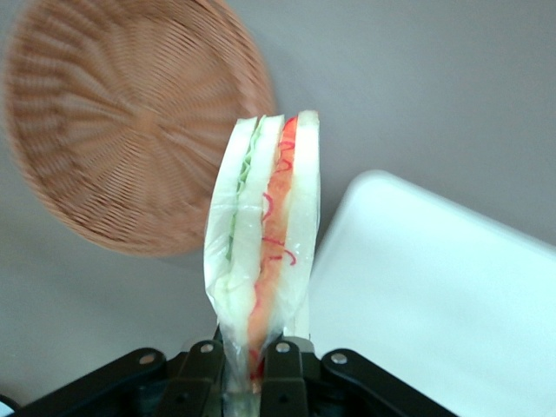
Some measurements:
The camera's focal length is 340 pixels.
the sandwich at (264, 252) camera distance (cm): 13.5
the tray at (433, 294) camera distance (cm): 41.1
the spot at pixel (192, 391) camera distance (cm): 8.8
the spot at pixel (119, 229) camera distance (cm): 39.3
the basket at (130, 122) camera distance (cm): 38.9
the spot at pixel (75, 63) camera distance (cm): 37.6
